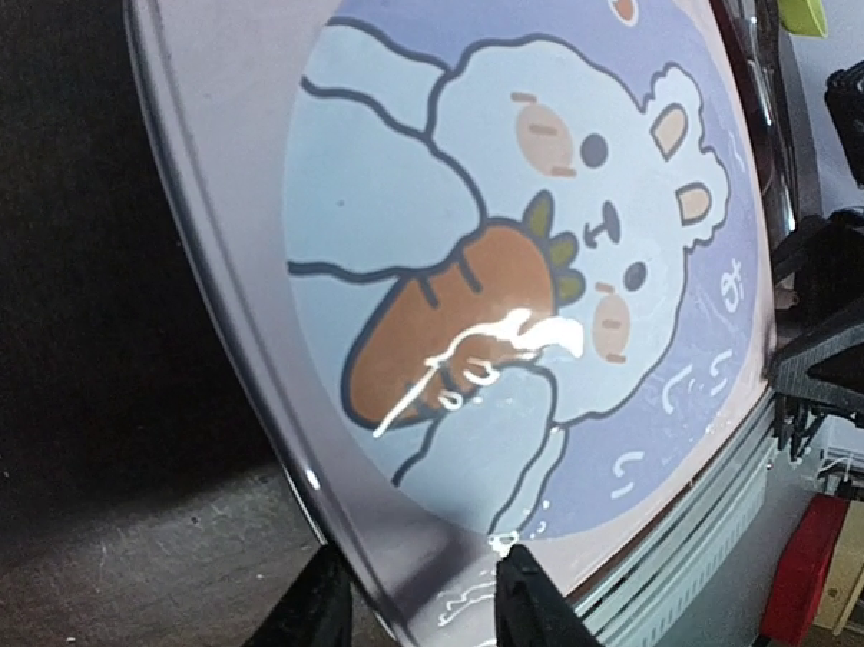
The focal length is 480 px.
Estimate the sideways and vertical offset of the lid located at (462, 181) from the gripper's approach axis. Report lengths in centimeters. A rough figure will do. 1 to the right and 7 up
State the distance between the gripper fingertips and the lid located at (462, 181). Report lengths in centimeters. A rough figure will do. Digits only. 8
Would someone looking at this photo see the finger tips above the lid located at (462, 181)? no
